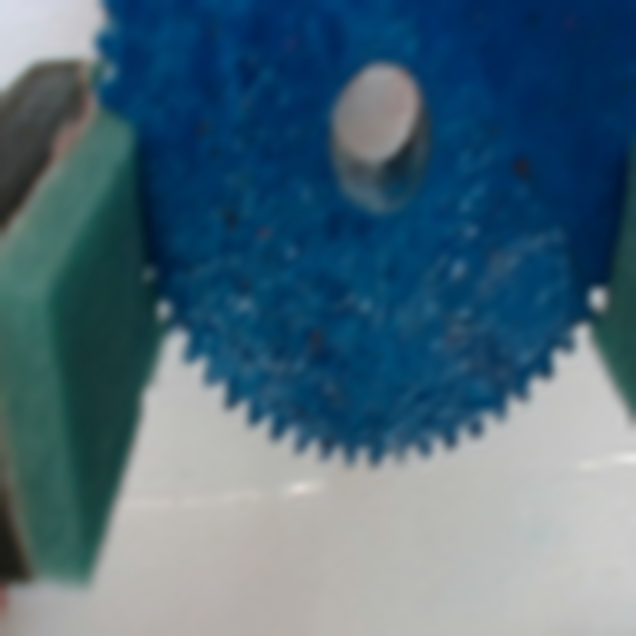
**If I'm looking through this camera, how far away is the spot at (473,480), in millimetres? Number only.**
306

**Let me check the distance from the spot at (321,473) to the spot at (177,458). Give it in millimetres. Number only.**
79

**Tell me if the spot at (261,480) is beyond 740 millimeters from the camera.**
no

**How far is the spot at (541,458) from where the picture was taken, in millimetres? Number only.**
304

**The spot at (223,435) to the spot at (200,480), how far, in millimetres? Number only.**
32

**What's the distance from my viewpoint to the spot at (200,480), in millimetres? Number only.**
306

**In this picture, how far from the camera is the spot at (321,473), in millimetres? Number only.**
307

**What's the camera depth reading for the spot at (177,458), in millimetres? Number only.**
301

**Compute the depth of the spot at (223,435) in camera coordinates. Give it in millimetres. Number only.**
298

